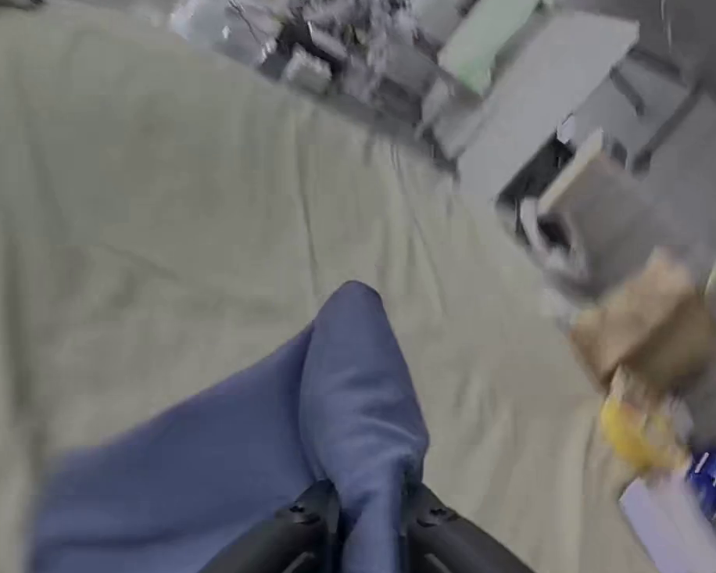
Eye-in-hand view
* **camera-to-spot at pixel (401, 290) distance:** 54.8cm
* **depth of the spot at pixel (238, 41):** 333.6cm
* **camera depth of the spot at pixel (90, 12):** 68.2cm
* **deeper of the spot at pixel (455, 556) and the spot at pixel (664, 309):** the spot at pixel (664, 309)
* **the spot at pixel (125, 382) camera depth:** 24.7cm
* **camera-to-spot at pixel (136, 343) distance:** 27.3cm
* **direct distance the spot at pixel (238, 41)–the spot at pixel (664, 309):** 376.6cm
